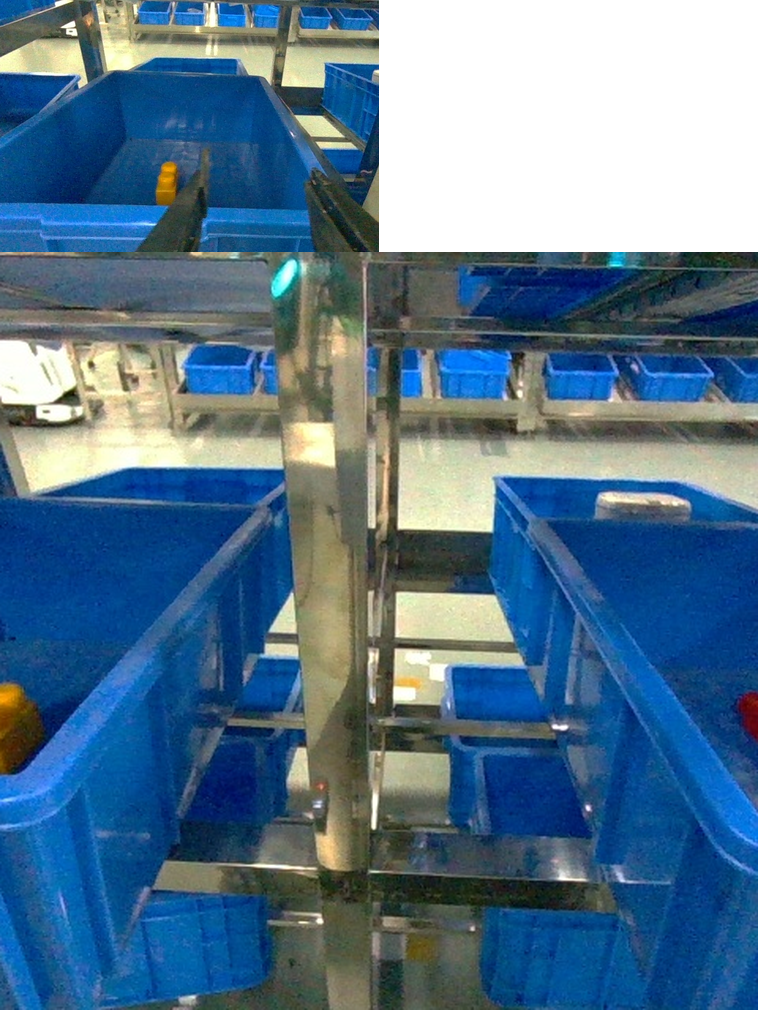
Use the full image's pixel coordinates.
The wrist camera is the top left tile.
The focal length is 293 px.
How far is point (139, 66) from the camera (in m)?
0.903
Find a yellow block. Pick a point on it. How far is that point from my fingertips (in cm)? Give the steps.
Where the fingertips would meet: at (255, 182), depth: about 10.0 cm
Yellow block: at (167, 184), depth: about 46.8 cm
Ahead = object depth - fingertip depth = 46.8 - 10.0 = 36.8 cm
Right of the fingertips: about -10.9 cm
Down from the fingertips: about 8.8 cm
Straight-line distance = sqrt(ahead^2 + right^2 + down^2) = sqrt(36.8^2 + (-10.9)^2 + 8.8^2) = 39.4 cm
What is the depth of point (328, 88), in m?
1.068
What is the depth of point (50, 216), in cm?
21.7
